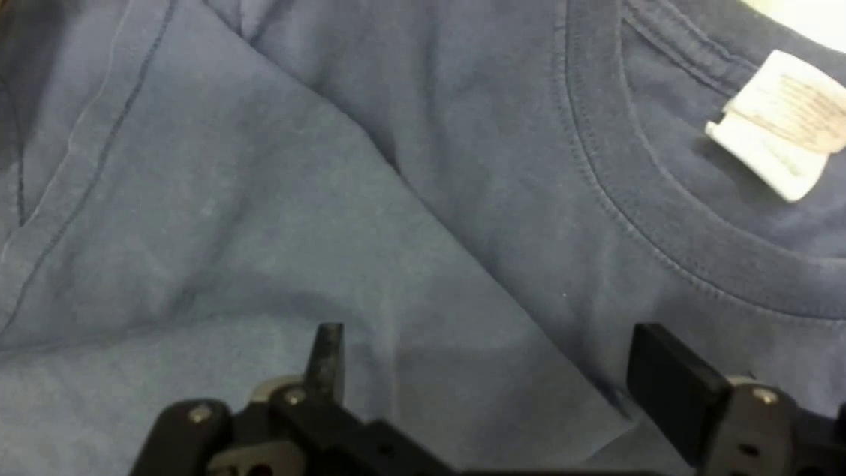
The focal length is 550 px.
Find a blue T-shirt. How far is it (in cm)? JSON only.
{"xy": [427, 171], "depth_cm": 20.2}
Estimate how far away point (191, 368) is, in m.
0.228
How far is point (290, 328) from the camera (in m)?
0.219
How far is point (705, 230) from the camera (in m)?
0.176
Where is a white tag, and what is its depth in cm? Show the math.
Pixel: (787, 125)
Opposite edges: (746, 84), (828, 156)
Apparent span = √((828 - 746)² + (156 - 84)²) = 109 px
Physical span ≈ 3.2 cm
Depth = focal length · physical span / apparent span = 550 · 3.2 / 109 = 16.1 cm
